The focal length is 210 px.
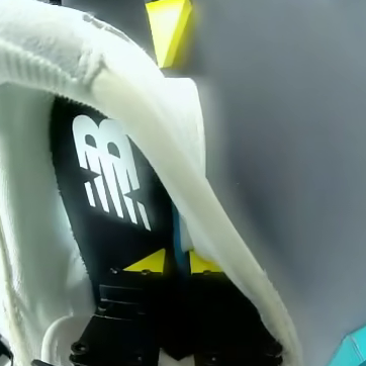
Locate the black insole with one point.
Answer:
[106, 177]

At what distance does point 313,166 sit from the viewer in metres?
0.114

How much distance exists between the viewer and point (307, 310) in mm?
135

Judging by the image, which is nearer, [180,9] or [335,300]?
[180,9]

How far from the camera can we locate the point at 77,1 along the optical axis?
10.7 centimetres

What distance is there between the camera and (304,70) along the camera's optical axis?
4.02 inches

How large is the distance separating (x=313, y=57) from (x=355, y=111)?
0.152 feet

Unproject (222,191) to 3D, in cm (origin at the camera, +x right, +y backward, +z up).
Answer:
(2.3, -12.4, -0.5)

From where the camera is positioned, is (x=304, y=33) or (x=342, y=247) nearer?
(x=304, y=33)

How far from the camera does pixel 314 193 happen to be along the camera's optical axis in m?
0.117

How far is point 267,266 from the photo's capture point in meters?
0.131

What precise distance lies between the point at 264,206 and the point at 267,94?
67mm

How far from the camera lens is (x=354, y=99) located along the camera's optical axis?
0.100 meters

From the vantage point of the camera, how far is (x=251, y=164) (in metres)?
0.119

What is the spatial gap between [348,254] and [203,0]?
0.209 meters

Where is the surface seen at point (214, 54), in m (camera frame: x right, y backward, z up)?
(0.019, -0.108, 0.075)

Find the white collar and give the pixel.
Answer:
(15, 55)

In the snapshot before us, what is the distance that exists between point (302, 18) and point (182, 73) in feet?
0.309
